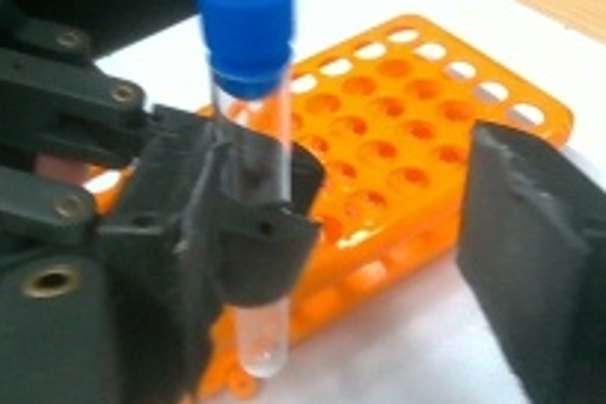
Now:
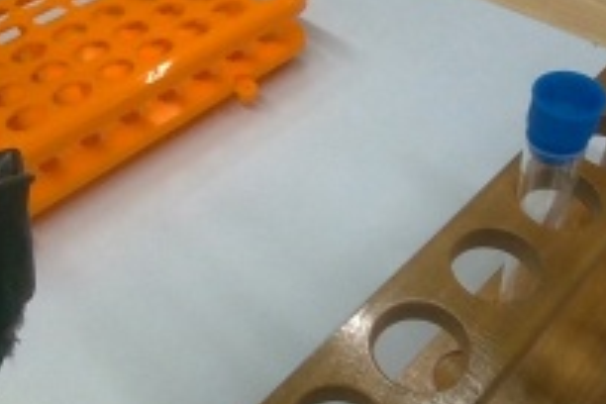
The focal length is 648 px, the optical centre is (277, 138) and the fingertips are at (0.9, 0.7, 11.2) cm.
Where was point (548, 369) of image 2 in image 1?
out of view
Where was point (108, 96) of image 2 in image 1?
[368, 239]
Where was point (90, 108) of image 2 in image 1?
[351, 252]
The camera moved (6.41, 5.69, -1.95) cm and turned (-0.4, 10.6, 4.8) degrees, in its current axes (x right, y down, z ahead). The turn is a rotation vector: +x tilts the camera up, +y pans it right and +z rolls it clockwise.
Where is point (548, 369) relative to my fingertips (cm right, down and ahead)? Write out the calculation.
Match in image 1: out of view, so can't triangulate
Estimated depth ≈ 21.5 cm
Right of the camera = (x - centre x) · depth / focal length = (548 - 277) · 21.5 / 648 = 9.0 cm
Down from the camera = (y - centre y) · depth / focal length = (369 - 138) · 21.5 / 648 = 7.7 cm
Offset = (right, down, depth) - fingertips = (9.0, 7.7, 21.5) - (0.9, 0.7, 11.2) = (8.1, 7.0, 10.3) cm
Is that point where the fingertips would close? no
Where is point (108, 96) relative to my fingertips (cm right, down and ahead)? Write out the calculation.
Match in image 1: (368, 239)
Lens distortion: small
With the camera's turn undone = (368, 239) rotated by (0.4, -10.6, -4.8) degrees = (255, 231)
Parallax in x = 255 - 108 = 147 px
Pixels from centre = 255 - 277 = -22 px
Depth = (focal length · move right - pixels from centre · move ahead) / parallax = (648 · 6.41 - (-22) · (-1.95)) / 147 = (4153.68 - 42.9) / 147 = 4110.78 / 147 = 28.0 cm
Right of the camera = (x - centre x) · depth / focal length = (108 - 277) · 28.0 / 648 = -7.3 cm
Down from the camera = (y - centre y) · depth / focal length = (96 - 138) · 28.0 / 648 = -1.8 cm
Offset = (right, down, depth) - fingertips = (-7.3, -1.8, 28.0) - (0.9, 0.7, 11.2) = (-8.2, -2.5, 16.8) cm
Is that point where the fingertips would close? no
